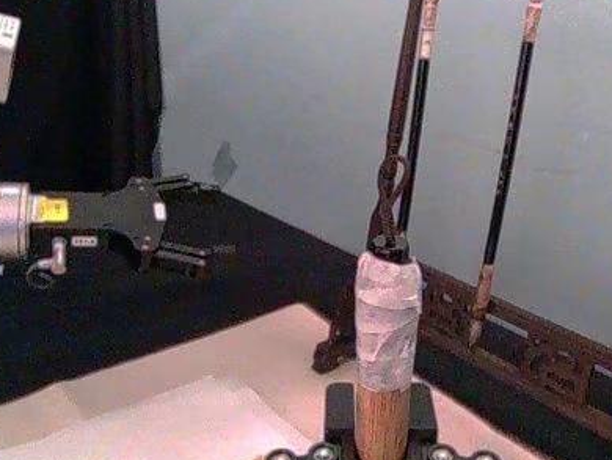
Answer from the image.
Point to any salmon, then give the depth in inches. The camera can't see the salmon from here.
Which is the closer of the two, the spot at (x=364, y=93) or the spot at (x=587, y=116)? From the camera's viewpoint, the closer of the spot at (x=364, y=93) and the spot at (x=587, y=116) is the spot at (x=587, y=116).
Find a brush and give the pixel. (x=383, y=430)
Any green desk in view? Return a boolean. False
